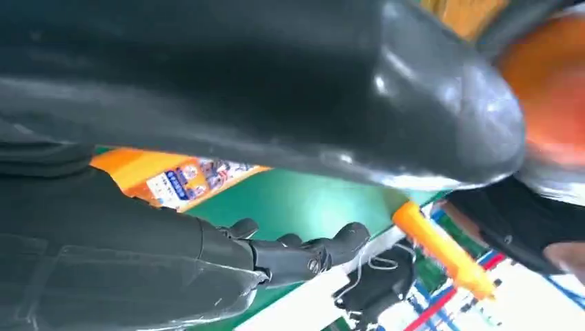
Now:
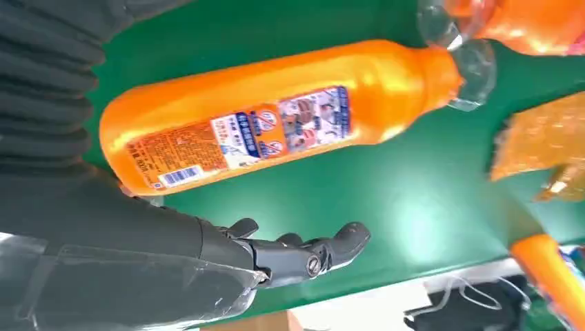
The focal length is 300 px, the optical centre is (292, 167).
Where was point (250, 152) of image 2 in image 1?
[181, 198]
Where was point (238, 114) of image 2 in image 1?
[167, 172]
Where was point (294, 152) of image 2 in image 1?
[214, 189]
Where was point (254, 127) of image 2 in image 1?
[181, 179]
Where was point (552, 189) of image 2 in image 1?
hidden
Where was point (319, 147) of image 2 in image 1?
[232, 180]
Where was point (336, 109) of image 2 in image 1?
hidden
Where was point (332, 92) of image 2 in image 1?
hidden
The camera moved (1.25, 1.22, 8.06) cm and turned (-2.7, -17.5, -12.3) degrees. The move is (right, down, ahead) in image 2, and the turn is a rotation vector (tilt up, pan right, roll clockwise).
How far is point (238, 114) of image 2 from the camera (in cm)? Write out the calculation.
Same point in image 1: (167, 172)
Lens distortion: small
With the camera's turn undone = (167, 172) rotated by (2.7, 17.5, 12.3) degrees = (267, 143)
Disparity in x = 267 - 238 = 29 px
Pixels from centre = 267 - 292 = -25 px
Depth = (focal length * move right - pixels from centre * move ahead) / disparity = (300 * 1.25 - (-25) * 8.06) / 29 = (375 - (-201.5)) / 29 = 576.5 / 29 = 19.9 cm
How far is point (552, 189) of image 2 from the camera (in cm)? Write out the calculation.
Same point in image 1: hidden, so can't triangulate
Depth by eye ≈ 46.0 cm
